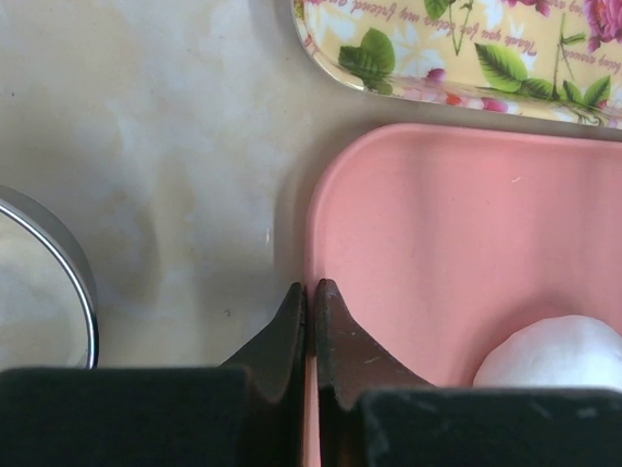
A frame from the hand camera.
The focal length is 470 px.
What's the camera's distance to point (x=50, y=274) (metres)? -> 0.13
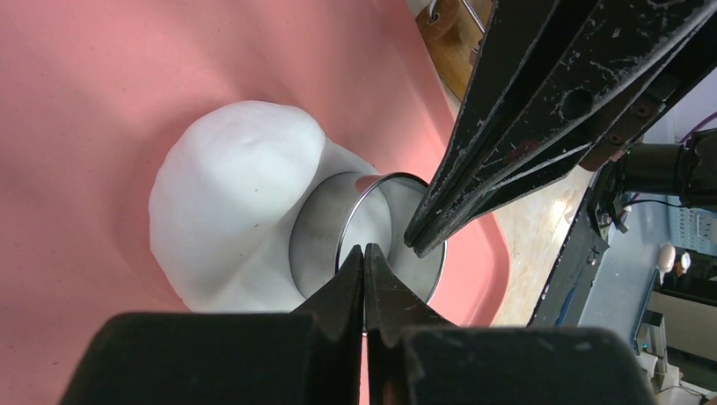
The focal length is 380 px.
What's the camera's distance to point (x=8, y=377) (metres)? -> 0.11
